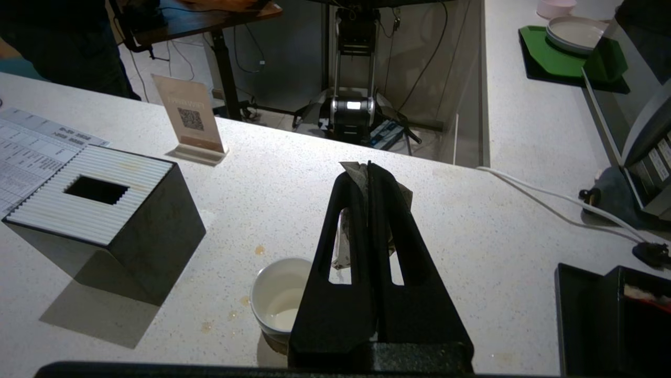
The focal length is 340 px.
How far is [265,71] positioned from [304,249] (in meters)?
1.59

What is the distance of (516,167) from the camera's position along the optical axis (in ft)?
2.12

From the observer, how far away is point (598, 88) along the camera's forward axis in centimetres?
73.9

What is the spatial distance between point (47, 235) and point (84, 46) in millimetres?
945

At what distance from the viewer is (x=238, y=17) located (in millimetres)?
1201

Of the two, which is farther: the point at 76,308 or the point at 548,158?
the point at 548,158

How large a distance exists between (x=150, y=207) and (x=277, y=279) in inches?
6.83

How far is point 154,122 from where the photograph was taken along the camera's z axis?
73.8 centimetres

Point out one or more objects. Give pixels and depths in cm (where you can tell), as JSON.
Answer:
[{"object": "cup", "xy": [280, 299], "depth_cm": 42.3}, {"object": "pale tea bag", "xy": [353, 176]}]

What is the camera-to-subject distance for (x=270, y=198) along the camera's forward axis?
591 mm

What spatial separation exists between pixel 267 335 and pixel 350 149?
0.39 metres

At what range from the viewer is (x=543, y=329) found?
1.429ft

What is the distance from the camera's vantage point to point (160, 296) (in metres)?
0.46

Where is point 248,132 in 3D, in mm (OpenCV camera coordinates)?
(-188, -124, 713)

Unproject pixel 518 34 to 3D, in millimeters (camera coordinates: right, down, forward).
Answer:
(555, -479, 1032)

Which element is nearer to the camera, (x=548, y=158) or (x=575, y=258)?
(x=575, y=258)

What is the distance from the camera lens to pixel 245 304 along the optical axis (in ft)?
1.52

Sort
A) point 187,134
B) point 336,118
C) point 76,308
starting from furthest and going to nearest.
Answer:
point 336,118, point 187,134, point 76,308
